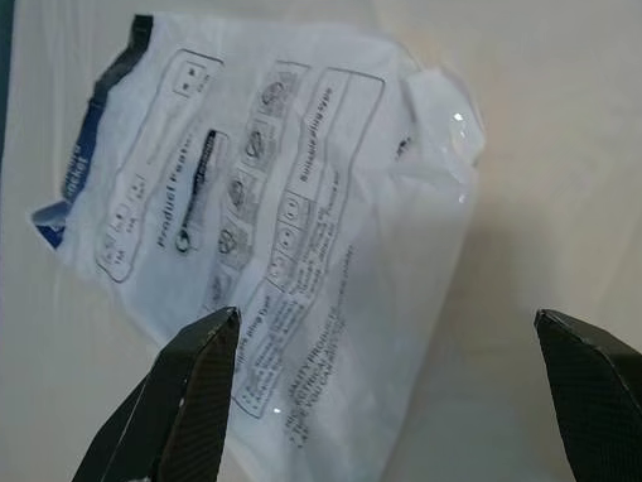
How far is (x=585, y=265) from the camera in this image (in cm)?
11.6

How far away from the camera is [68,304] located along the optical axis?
29.2 cm

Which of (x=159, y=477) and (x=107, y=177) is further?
(x=107, y=177)

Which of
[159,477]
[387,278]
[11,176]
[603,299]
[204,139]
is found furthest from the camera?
[11,176]

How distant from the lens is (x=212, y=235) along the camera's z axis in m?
0.21

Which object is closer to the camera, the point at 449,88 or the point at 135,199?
the point at 449,88

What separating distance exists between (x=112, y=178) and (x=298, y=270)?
16.1cm

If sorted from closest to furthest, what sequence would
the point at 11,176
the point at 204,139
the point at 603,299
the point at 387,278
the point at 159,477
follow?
1. the point at 159,477
2. the point at 603,299
3. the point at 387,278
4. the point at 204,139
5. the point at 11,176

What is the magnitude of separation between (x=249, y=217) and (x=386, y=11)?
8.8 centimetres

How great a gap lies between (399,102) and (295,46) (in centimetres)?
6.7

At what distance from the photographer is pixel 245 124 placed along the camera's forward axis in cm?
21.3

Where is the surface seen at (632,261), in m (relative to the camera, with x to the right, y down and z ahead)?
(0.070, 0.005, 0.111)

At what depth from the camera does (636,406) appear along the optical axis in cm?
7.0

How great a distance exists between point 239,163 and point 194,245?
0.132 feet

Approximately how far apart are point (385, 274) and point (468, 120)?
4.9cm

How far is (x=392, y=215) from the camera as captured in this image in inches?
5.82

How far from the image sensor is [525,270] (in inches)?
4.88

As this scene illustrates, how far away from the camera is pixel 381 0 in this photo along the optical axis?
18.0 centimetres

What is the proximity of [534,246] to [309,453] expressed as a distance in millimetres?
92

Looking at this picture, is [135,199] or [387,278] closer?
[387,278]

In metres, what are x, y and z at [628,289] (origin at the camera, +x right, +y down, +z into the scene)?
(0.068, 0.011, 0.110)

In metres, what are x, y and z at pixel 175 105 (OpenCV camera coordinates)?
(-0.072, -0.067, 0.260)

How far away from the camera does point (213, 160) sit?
0.733 feet
